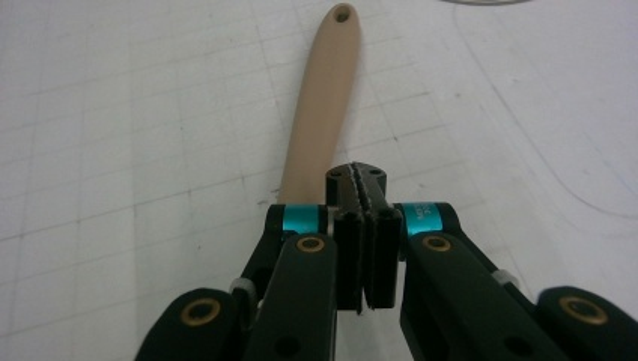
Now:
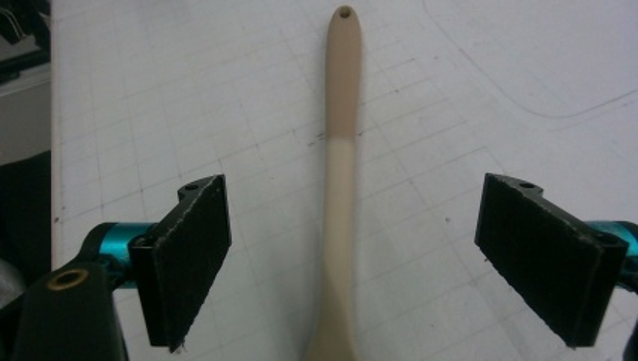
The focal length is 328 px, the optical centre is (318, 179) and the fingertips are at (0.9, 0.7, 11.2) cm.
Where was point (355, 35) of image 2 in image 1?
[352, 46]
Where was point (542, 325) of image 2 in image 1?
out of view
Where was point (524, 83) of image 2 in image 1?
[577, 153]
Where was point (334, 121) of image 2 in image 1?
[296, 170]
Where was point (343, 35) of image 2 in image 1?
[333, 44]
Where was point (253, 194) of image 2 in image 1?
[168, 268]
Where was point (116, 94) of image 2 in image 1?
[28, 86]
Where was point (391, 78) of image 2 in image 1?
[391, 118]
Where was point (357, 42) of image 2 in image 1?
[352, 57]
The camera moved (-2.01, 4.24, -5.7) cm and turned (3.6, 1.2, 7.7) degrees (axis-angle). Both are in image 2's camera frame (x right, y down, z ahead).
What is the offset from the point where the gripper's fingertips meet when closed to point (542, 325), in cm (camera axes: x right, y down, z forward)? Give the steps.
In image 1: out of view, so can't triangulate
Depth ≈ 13.9 cm
Right of the camera ≈ 9.6 cm
Down from the camera ≈ 6.3 cm
From the fingertips = (right, down, depth) - fingertips = (9.6, 6.3, 13.9) - (0.9, 0.7, 11.2) = (8.7, 5.6, 2.7) cm
Would the fingertips close on that exact spot? no
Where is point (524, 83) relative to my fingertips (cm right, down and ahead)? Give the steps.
In image 1: (577, 153)
Lens distortion: small
With the camera's turn undone = (577, 153) rotated by (-3.6, -1.2, -7.7) degrees = (560, 141)
Disparity in y = 141 - 83 = 58 px
Pixels from centre = 141 - 179 = -38 px
Depth = (focal length × move down - pixels from centre × move ahead) / disparity = (328 × 4.24 - (-38) × (-5.7)) / 58 = (1390.72 - 216.6) / 58 = 1174.12 / 58 = 20.2 cm
Right of the camera = (x - centre x) × depth / focal length = (524 - 318) × 20.2 / 328 = 12.7 cm
Down from the camera = (y - centre y) × depth / focal length = (83 - 179) × 20.2 / 328 = -5.9 cm
From the fingertips = (right, down, depth) - fingertips = (12.7, -5.9, 20.2) - (0.9, 0.7, 11.2) = (11.8, -6.6, 9.0) cm
Would the fingertips close on that exact spot? no
